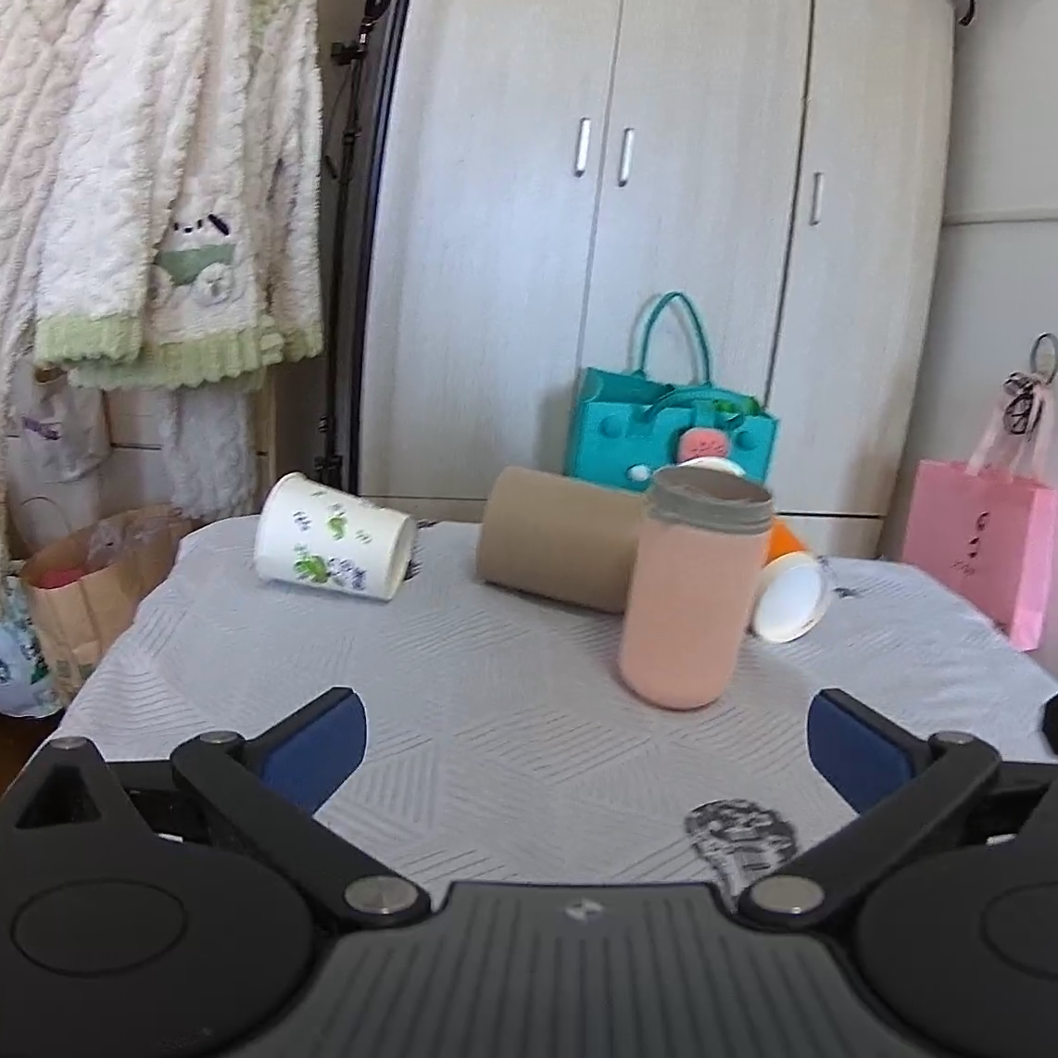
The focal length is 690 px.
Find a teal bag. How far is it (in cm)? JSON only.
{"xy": [629, 422], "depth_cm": 93.6}
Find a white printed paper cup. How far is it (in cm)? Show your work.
Pixel: (321, 535)
Edges: (325, 588), (344, 493)
Apparent size = √((344 − 325)² + (588 − 493)²) = 97 px
True size ≈ 5.6 cm
Depth = focal length × true size / apparent size = 690 × 5.6 / 97 = 39.8 cm
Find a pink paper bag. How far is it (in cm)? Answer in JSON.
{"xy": [979, 532], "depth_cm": 98.4}
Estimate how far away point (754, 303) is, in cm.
111.9
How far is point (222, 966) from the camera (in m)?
0.045
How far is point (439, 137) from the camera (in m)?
0.910
